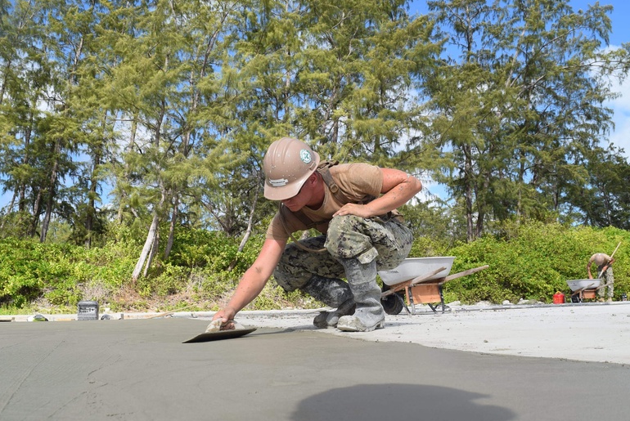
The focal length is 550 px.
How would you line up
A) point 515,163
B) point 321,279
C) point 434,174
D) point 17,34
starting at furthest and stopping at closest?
point 515,163 → point 17,34 → point 434,174 → point 321,279

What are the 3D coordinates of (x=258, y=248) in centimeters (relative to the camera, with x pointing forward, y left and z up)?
(1358, 140, -95)

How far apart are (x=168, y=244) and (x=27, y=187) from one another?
9.12m

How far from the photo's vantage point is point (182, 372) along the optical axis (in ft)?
7.12

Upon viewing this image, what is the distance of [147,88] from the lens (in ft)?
36.6

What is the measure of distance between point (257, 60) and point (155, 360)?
10191 millimetres

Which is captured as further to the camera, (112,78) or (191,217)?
(191,217)

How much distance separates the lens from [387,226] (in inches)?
170

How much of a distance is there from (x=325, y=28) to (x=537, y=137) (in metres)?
11.4

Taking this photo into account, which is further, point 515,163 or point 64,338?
point 515,163

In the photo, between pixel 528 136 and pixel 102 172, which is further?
pixel 528 136

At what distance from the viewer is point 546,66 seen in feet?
71.2

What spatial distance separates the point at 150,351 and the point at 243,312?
6.10m

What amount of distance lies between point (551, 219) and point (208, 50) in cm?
1408

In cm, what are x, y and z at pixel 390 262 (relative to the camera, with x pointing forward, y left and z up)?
(452, -63, -43)

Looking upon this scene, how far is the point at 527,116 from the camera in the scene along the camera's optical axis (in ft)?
69.1

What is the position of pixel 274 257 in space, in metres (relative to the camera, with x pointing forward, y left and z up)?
(4.21, 0.31, -0.36)

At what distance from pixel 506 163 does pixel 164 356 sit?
1935 cm

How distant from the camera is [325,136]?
47.0ft

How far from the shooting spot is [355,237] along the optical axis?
13.0 ft

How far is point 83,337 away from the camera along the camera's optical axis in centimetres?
401

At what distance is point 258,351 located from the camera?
111 inches

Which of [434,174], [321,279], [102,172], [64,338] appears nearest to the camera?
[64,338]
